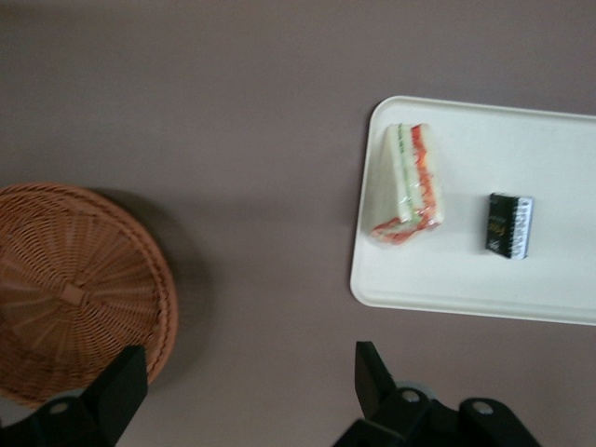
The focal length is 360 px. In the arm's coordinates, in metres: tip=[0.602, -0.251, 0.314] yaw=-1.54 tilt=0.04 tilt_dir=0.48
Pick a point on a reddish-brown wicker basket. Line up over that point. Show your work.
Reddish-brown wicker basket: pixel (88, 291)
Spot straight below the gripper: (293, 237)
Error right in the image ≈ -0.267 m
Error up in the image ≈ -0.065 m
Image right, in the arm's axes = (cos(yaw), sin(yaw)) = (cos(-1.54), sin(-1.54)) = (0.031, -1.000)
Image up, in the arm's axes = (-sin(yaw), cos(yaw)) = (1.000, 0.031)
Move = error right × image right + error up × image up = -0.267 × (0.031, -1.000) + (-0.065) × (1.000, 0.031) = (-0.073, 0.265) m
New position = tip + move = (0.602, -0.251) + (-0.073, 0.265) = (0.529, 0.014) m
Distance to move = √((-0.073)² + 0.265²) = 0.275 m
Lined up to begin with (within 0.02 m)? 0.275 ≥ 0.02, so no
